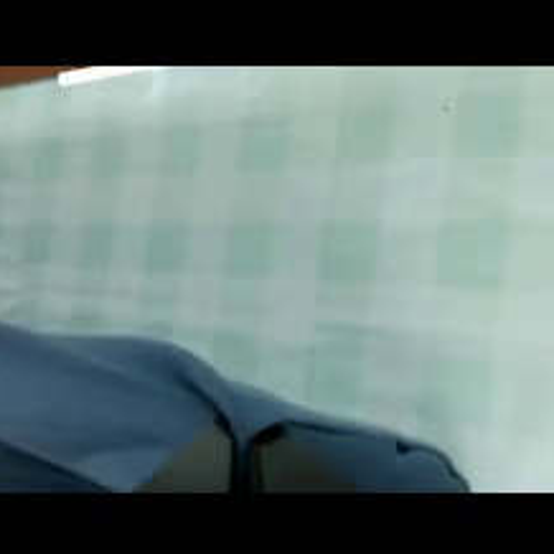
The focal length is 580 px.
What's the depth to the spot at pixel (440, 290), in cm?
The spot at pixel (440, 290) sits about 36.6 centimetres away.
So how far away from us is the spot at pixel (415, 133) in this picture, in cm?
Estimated at 38.7 centimetres.
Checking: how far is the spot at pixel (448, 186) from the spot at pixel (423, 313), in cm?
Approximately 8.1 centimetres.
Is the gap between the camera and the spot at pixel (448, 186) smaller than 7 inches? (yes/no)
No.
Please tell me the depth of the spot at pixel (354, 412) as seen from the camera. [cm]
37.7 centimetres, roughly.
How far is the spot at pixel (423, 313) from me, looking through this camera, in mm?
Maybe 366 millimetres.
